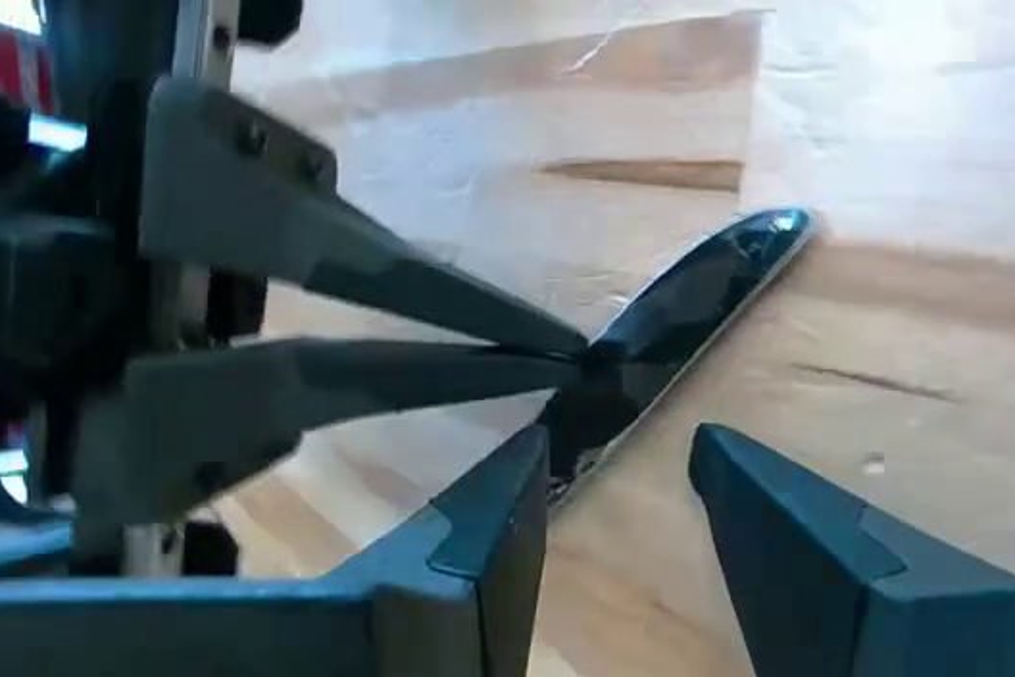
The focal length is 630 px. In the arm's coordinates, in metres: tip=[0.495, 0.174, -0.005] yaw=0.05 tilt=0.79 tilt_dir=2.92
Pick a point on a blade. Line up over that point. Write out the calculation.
Blade: pixel (673, 320)
Going straight down, the gripper lands at: (653, 447)
Gap right in the picture ≈ 0.005 m
Gap up in the picture ≈ 0.023 m
Picture right, in the arm's axes = (cos(yaw), sin(yaw)) = (cos(0.05), sin(0.05)) = (0.999, 0.050)
Picture up, in the arm's axes = (-sin(yaw), cos(yaw)) = (-0.050, 0.999)
Move = gap right * picture right + gap up * picture up = 0.005 * (0.999, 0.050) + 0.023 * (-0.050, 0.999) = (0.004, 0.023) m
New position = tip + move = (0.495, 0.174) + (0.004, 0.023) = (0.499, 0.197) m
Length of the move = sqrt(0.004^2 + 0.023^2) = 0.023 m
Lined up before the move (within 0.02 m)? 0.023 >= 0.02, so no
